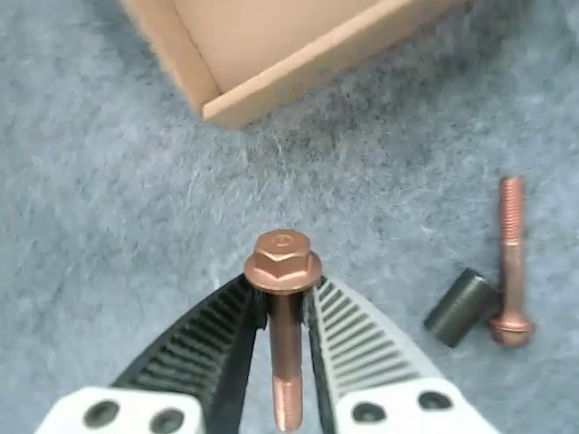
Which is the more distant of the spot at x=37, y=254 and the held bolt? Answer in JSON. Answer: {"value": "spot at x=37, y=254"}
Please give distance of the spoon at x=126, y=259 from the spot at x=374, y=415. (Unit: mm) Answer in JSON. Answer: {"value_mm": null}
How far does the camera sit from the cardboard box at x=270, y=76 in mm? Answer in JSON. Answer: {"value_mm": 143}
Work out how far the spot at x=150, y=80 is from the camera's viewpoint. (Unit: mm) Answer in JSON. Answer: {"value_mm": 201}
